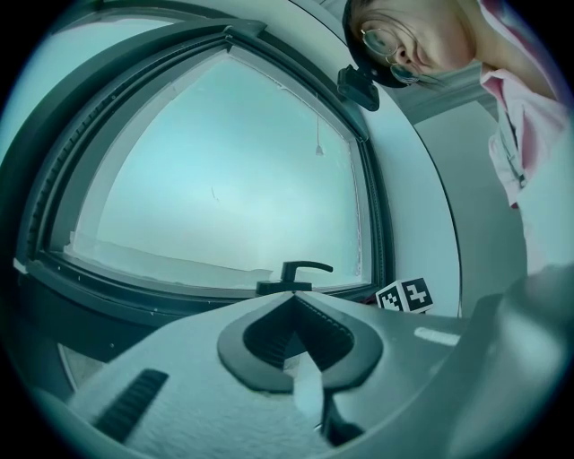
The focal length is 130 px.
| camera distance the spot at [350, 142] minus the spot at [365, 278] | 18.9 cm |
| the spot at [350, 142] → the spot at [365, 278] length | 70.1 cm |
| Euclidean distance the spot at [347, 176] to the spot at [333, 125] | 29.0 cm |
